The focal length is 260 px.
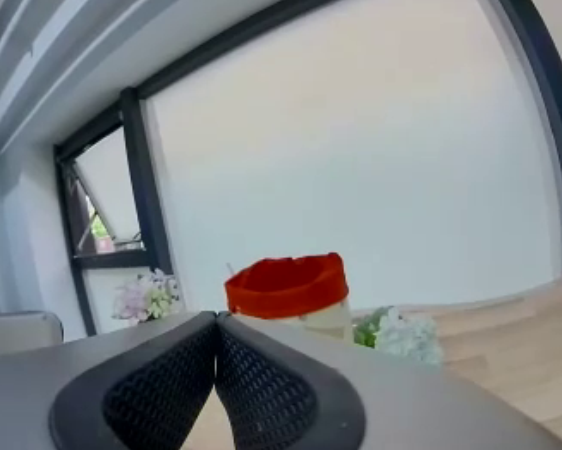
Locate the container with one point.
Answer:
(289,287)

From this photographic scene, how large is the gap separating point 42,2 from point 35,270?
153.1cm

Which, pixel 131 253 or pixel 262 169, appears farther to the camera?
pixel 131 253

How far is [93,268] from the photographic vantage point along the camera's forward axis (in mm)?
1391

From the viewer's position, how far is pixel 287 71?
89.6 centimetres

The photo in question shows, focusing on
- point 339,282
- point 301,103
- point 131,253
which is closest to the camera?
point 339,282

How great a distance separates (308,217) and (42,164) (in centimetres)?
178.0

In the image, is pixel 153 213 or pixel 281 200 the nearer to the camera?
pixel 281 200

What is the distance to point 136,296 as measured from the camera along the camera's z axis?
1.706 feet

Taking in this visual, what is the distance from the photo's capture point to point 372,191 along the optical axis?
0.889m

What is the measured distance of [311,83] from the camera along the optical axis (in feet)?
2.890

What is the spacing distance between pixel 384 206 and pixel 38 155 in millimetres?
2061

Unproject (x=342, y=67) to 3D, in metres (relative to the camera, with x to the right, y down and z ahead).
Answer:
(0.245, -0.554, 0.836)

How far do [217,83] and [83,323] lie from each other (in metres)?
1.782

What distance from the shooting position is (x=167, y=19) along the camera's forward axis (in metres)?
0.687

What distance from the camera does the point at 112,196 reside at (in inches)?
53.97

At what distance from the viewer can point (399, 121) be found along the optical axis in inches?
32.22

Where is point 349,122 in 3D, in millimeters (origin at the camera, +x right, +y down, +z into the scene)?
(251, -349, 869)
